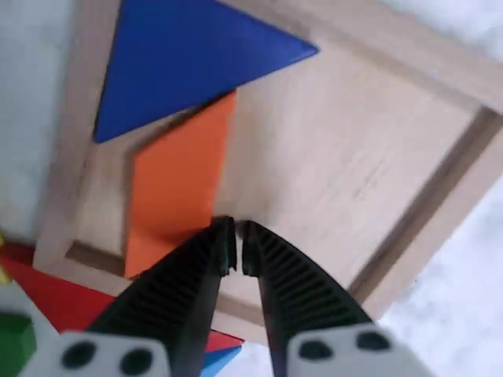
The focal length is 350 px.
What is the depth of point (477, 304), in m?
0.140
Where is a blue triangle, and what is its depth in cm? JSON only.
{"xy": [189, 64], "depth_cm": 10.0}
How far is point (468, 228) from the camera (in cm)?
12.5
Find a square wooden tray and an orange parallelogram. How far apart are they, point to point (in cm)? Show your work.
Square wooden tray: pixel (440, 213), depth ~ 11.7 cm
Orange parallelogram: pixel (177, 184), depth ~ 11.7 cm
Offset in the image plane ~ 8.7 cm
Depth offset = 11.7 - 11.7 = 0.0 cm
Total distance = sqrt(offset in the image plane**2 + depth offset**2) = sqrt(8.7**2 + 0.0**2) = 8.7 cm
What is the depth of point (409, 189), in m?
0.119
